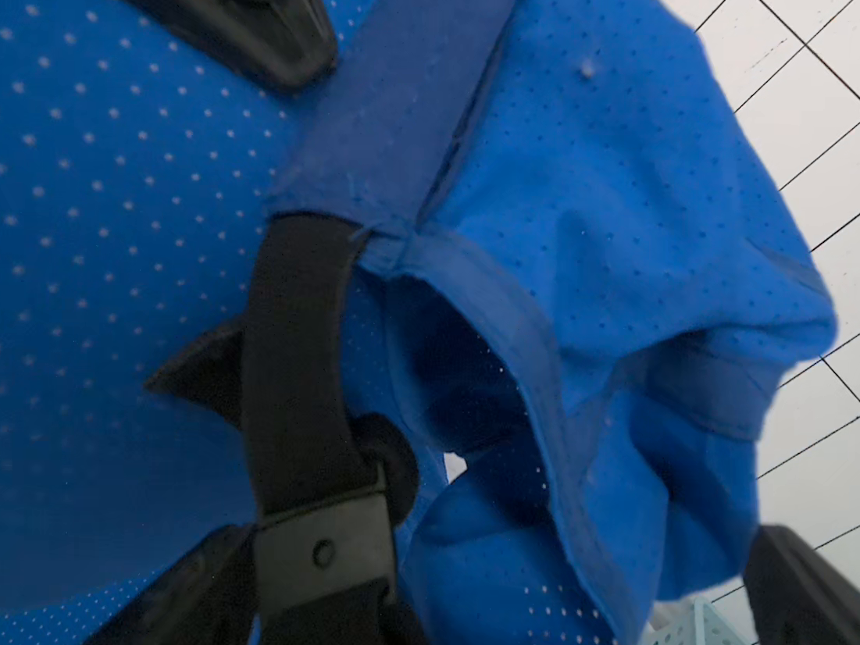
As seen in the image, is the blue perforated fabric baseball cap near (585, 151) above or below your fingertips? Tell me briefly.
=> The blue perforated fabric baseball cap near (585, 151) appears above the fingertips in the image.
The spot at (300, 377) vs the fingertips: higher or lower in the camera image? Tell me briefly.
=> The spot at (300, 377) is higher in the camera image.
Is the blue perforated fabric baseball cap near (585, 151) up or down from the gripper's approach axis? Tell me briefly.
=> Shift up.
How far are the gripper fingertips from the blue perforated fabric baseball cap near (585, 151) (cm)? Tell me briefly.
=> 7.0cm.
